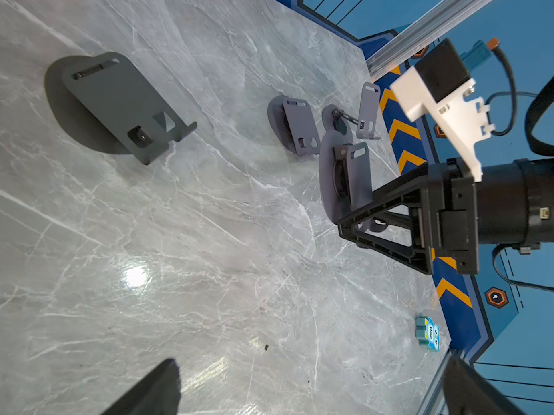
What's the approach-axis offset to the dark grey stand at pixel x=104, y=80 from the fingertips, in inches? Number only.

6.9

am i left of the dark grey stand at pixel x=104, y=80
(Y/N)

N

